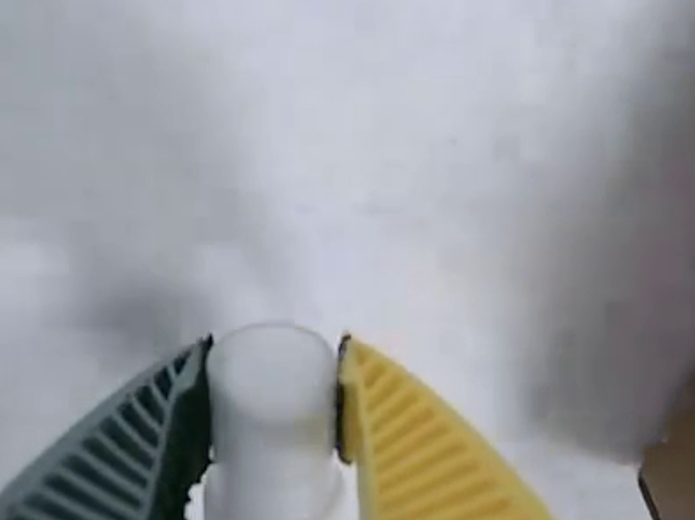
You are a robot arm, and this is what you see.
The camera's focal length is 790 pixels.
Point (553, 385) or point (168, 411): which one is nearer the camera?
Point (168, 411) is in front.

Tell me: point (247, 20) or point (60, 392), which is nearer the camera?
Going with point (247, 20).

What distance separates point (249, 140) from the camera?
Depth: 11.3 centimetres.

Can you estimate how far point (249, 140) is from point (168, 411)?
4.0 centimetres

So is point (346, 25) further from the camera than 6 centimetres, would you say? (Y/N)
Y

